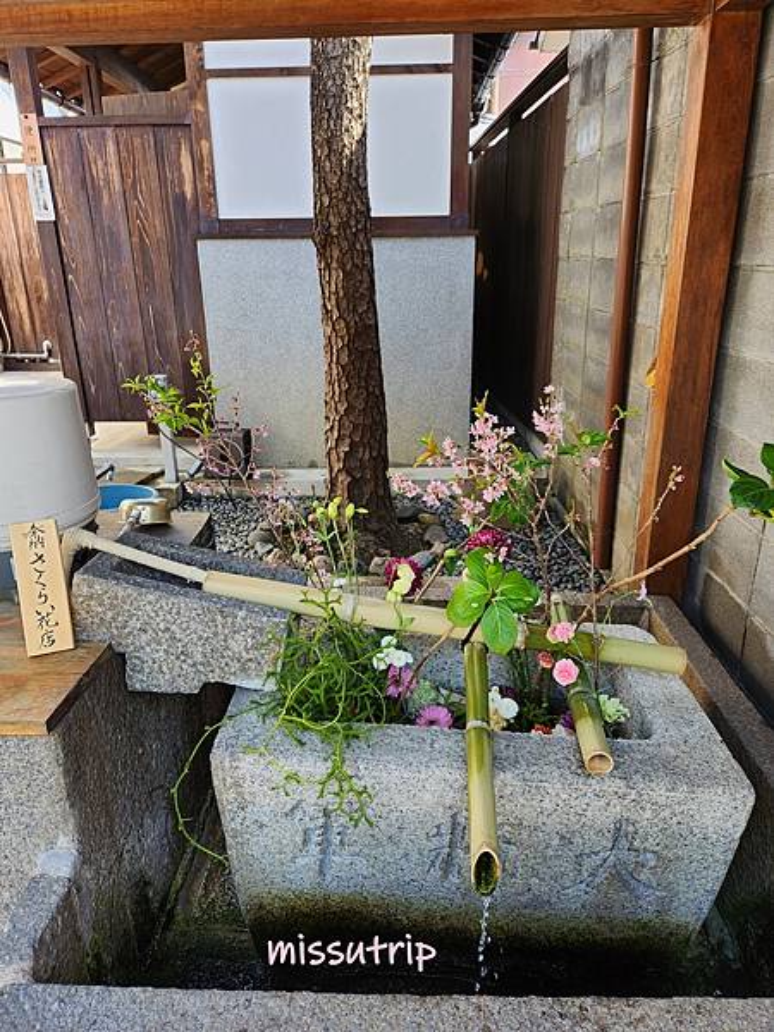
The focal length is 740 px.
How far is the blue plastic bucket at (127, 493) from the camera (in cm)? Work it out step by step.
Endpoints: (98, 495), (157, 495)
True size ≈ 25.8 cm
Apparent size = 157 - 98 = 59 px
Depth = focal length * true size / apparent size = 740 * 25.8 / 59 = 323.6 cm
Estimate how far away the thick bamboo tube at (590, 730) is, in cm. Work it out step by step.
Endpoints: (581, 674), (607, 773)
True size ≈ 21.5 cm
Apparent size = sqrt((607 - 581)^2 + (773 - 674)^2) = 102 px
Depth = focal length * true size / apparent size = 740 * 21.5 / 102 = 156.0 cm
